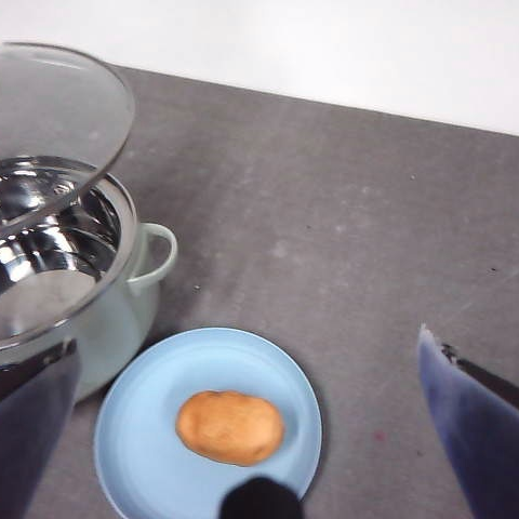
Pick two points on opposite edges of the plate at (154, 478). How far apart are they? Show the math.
True span ≈ 20.1 cm
Edges: (97, 423), (320, 423)
Span in pixels = 320 - 97 = 223 px
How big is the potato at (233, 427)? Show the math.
True span ≈ 9.0 cm
Edges: (179, 414), (281, 440)
Span in pixels = √((281 - 179)² + (440 - 414)²) = 105 px
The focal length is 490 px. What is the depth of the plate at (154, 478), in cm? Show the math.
Depth = focal length × true span / span in pixels = 490 × 20.1 / 223 = 44.2 cm
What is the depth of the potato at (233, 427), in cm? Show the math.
Depth = focal length × true span / span in pixels = 490 × 9.0 / 105 = 42.0 cm
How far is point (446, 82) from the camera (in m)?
0.731
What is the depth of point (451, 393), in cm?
11.4
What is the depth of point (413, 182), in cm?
67.7
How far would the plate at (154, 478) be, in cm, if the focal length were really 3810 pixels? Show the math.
Depth = focal length × true span / span in pixels = 3810 × 20.1 / 223 = 343.4 cm
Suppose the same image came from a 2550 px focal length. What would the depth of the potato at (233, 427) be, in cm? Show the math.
Depth = focal length × true span / span in pixels = 2550 × 9.0 / 105 = 218.6 cm
